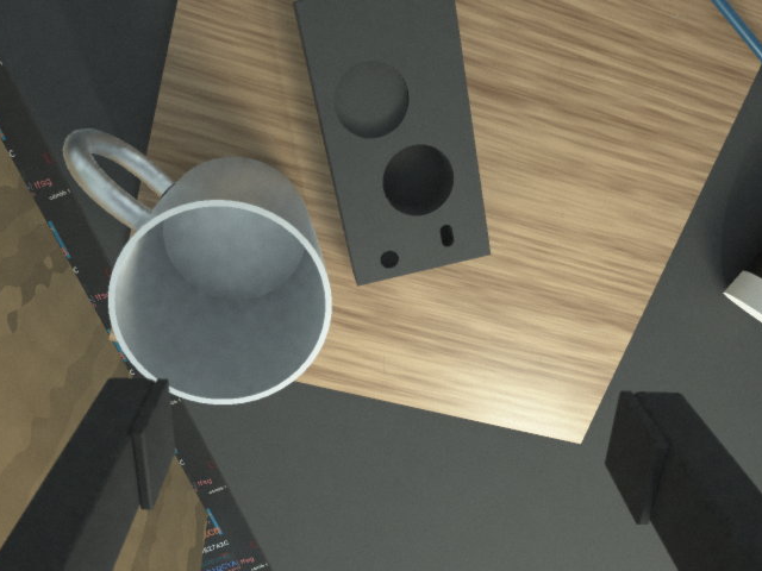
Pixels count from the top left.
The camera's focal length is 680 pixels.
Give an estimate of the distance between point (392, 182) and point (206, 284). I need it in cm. 11 centimetres
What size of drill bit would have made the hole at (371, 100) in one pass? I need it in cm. 3 centimetres
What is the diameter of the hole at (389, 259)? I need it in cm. 1 centimetre
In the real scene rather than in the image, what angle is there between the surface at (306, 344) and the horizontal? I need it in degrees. 89°
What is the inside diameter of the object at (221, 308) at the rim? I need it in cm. 8 centimetres
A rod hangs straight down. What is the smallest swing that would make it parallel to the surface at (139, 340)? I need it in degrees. 0°
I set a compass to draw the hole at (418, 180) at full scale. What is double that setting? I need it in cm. 3 centimetres
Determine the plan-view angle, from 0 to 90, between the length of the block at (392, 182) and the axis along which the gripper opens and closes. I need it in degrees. 77°
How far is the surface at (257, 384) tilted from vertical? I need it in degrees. 0°
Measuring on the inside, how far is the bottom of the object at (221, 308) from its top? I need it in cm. 10 centimetres
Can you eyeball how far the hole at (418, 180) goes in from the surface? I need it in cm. 2 centimetres
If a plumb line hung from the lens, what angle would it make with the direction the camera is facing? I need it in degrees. 22°
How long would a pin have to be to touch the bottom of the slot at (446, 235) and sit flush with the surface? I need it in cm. 1 centimetre
